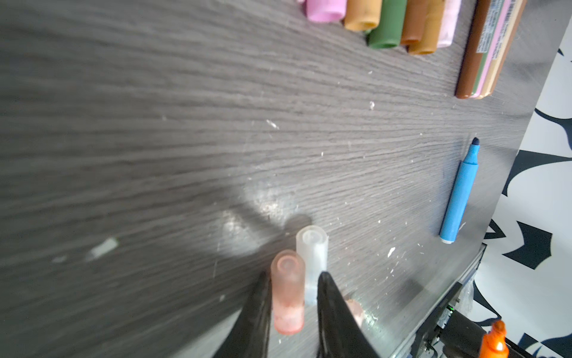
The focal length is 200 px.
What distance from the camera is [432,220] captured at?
224 mm

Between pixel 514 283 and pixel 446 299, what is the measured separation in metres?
0.319

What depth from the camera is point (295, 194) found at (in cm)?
9.3

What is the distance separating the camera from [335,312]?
0.223ft

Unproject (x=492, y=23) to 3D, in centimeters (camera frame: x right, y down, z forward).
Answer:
(14.5, -10.1, 14.5)

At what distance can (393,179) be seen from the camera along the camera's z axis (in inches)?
5.64

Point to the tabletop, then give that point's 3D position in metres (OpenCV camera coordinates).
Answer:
(154, 155), at (-0.040, -0.004, 0.057)

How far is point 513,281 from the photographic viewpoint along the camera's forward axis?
53.4 centimetres

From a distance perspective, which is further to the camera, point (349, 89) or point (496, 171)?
point (496, 171)

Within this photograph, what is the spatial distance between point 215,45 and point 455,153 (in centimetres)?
24.1

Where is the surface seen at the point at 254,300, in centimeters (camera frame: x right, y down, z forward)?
(-1.4, 4.5, 7.4)

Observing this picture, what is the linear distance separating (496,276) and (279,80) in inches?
32.15

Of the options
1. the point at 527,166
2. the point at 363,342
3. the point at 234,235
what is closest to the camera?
the point at 363,342

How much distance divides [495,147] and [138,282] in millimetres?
442

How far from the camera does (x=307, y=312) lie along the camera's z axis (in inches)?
4.99

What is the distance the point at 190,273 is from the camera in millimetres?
73

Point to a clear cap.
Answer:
(312, 257)

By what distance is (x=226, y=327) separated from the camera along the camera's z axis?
3.58 inches

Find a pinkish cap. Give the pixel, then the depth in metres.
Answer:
(287,309), 0.092 metres

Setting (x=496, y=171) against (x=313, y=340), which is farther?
(x=496, y=171)
